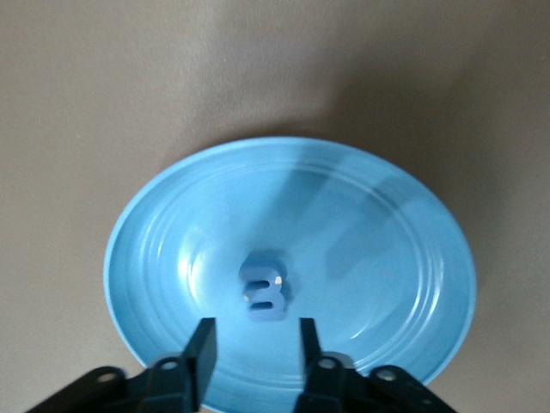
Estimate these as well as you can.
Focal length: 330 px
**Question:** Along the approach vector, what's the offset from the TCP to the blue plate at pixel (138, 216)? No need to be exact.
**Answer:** 1 cm

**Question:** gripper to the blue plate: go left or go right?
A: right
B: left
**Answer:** B

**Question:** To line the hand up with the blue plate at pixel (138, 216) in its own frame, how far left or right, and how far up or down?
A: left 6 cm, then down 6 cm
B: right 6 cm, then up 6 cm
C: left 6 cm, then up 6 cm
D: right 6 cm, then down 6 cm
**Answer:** C

